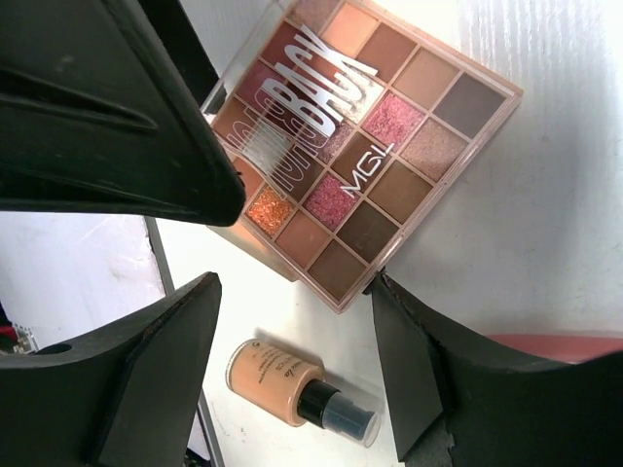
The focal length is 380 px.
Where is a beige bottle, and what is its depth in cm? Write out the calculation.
Location: (282, 383)
Edges: (230, 363), (379, 427)
Size in the image = √((379 - 230)² + (427 - 363)²) = 162 px
Real size ≈ 9.6 cm
Depth = focal length · real size / size in the image = 380 · 9.6 / 162 = 22.5 cm
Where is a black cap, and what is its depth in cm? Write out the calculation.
Location: (314, 398)
Edges: (308, 421), (324, 382)
Size in the image = √((324 - 308)² + (421 - 382)²) = 42 px
Real size ≈ 2.2 cm
Depth = focal length · real size / size in the image = 380 · 2.2 / 42 = 19.9 cm
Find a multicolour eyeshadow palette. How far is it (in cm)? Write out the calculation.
Location: (353, 117)
Edges: (249, 228), (415, 29)
Size in the image = √((415 - 249)² + (228 - 29)²) = 259 px
Real size ≈ 10.1 cm
Depth = focal length · real size / size in the image = 380 · 10.1 / 259 = 14.8 cm
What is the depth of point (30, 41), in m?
0.07
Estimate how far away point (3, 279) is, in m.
0.67
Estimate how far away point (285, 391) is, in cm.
21.5
